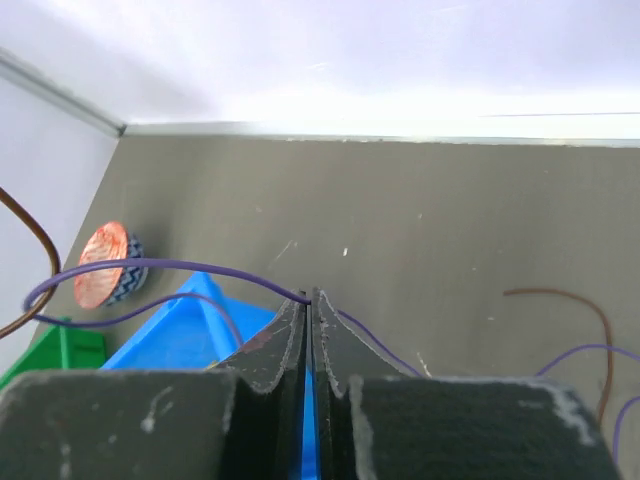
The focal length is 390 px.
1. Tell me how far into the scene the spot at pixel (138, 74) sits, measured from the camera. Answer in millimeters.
524 millimeters
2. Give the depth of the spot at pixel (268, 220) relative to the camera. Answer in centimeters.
44 centimeters
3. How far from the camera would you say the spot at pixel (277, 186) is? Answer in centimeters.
45 centimeters
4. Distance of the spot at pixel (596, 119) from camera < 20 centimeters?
No
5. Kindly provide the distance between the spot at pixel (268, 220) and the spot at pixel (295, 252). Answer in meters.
0.06 meters
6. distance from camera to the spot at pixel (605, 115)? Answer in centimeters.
29 centimeters
